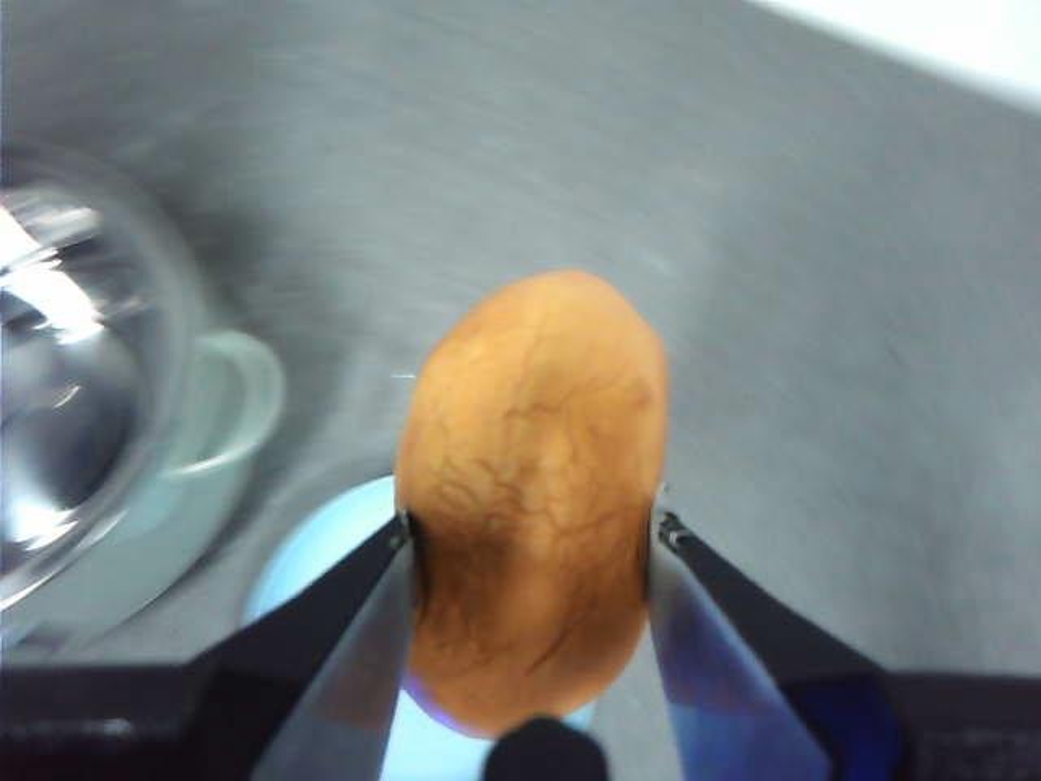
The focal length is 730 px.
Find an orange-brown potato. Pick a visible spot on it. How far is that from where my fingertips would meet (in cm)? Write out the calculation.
Where the fingertips would meet: at (532, 529), depth ≈ 13.4 cm
Orange-brown potato: at (532, 448), depth ≈ 11.7 cm
Ahead = object depth - fingertip depth = 11.7 - 13.4 = -1.7 cm
Right of the fingertips ≈ 0.0 cm
Down from the fingertips ≈ -1.6 cm
Total distance = sqrt(ahead^2 + right^2 + down^2) = sqrt((-1.7)^2 + 0.0^2 + (-1.6)^2) = 2.3 cm
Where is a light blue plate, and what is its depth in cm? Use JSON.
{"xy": [425, 749], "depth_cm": 42.3}
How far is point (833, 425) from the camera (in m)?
0.519
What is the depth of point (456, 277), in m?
0.525
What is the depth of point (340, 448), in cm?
47.7
